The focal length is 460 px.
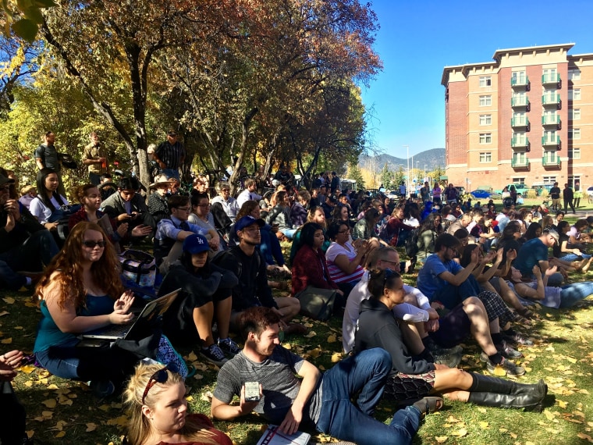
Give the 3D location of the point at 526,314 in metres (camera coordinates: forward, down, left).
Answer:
(7.40, 1.47, -3.69)

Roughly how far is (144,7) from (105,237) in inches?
292

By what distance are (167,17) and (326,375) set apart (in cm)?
912

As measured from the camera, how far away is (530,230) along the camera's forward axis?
9438mm

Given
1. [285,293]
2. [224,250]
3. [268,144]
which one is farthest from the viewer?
[268,144]

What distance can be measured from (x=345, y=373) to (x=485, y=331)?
7.87 ft

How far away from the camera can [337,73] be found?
2078 centimetres

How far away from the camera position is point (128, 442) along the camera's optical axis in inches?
101

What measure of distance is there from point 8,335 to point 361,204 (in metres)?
14.6

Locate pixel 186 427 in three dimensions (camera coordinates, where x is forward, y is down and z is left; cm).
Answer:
(261, 116, 62)

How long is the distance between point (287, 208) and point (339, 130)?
53.9ft

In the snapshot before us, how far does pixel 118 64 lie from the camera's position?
12.4 metres

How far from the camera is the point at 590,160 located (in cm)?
5881

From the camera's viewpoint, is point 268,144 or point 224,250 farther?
point 268,144

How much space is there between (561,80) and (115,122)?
63.4 m

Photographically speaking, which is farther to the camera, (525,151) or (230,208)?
(525,151)

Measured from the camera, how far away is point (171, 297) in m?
4.06

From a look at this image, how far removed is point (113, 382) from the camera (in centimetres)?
394

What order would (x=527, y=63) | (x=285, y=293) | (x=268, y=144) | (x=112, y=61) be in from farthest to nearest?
(x=527, y=63) → (x=268, y=144) → (x=112, y=61) → (x=285, y=293)

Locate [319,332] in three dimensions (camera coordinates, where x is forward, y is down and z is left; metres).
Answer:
(6.19, 1.48, -0.31)

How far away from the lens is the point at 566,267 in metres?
11.0

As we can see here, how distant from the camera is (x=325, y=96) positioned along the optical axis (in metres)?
23.6

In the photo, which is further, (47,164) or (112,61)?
(112,61)
